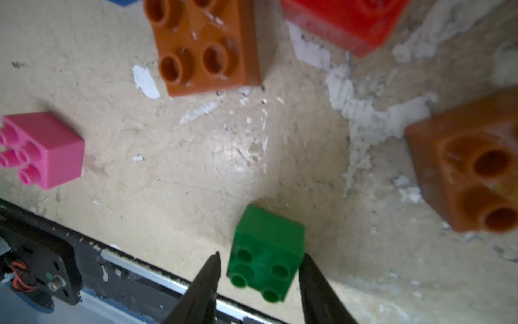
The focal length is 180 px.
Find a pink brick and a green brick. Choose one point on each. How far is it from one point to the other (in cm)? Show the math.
Pink brick: at (45, 151), depth ≈ 10.1 cm
Green brick: at (266, 253), depth ≈ 8.2 cm
Difference across the image ≈ 13.0 cm
Depth difference = 10.1 − 8.2 = 1.9 cm
Straight-line distance = √(difference across the image² + depth difference²) = √(13.0² + 1.9²) = 13.1 cm
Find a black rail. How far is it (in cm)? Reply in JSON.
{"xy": [112, 266], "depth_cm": 15.8}
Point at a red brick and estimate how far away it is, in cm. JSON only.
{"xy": [344, 22], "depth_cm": 4.9}
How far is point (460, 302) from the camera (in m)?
0.086
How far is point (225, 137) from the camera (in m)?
0.090
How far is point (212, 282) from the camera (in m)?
0.081
